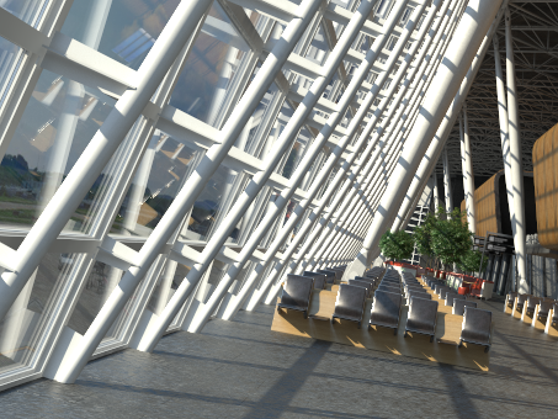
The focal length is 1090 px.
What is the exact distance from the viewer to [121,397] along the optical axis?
26.8ft

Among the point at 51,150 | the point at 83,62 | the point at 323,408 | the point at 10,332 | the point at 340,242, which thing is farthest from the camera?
the point at 340,242

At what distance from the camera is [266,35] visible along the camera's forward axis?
11.1 metres

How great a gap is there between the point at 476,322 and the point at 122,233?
8.00m

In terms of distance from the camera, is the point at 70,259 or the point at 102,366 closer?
the point at 70,259

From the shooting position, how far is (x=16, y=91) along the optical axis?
574 centimetres

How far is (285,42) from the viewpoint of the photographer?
27.2 ft

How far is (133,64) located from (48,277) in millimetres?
1634

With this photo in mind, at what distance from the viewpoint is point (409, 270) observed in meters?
55.0

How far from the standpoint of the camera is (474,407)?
11.3 m

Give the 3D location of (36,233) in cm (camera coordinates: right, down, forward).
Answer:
(-125, 13, 565)

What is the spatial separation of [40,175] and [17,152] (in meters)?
0.52

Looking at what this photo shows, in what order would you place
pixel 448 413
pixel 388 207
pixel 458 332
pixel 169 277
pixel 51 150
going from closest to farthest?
pixel 51 150, pixel 448 413, pixel 169 277, pixel 458 332, pixel 388 207

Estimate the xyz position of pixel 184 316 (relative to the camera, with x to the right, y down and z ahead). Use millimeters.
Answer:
(-1198, 1352, 13749)

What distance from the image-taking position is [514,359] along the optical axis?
19.0 meters

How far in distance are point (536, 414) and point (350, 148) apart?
8281 mm

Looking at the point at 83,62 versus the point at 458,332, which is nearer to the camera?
the point at 83,62

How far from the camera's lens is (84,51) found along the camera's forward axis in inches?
225

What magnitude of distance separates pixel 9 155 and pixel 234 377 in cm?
476

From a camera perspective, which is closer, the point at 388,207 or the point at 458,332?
the point at 458,332

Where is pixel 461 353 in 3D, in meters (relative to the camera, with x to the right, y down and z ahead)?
(2.69, 2.12, 15.85)

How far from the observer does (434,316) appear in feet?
52.3

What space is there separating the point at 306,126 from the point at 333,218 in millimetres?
7174
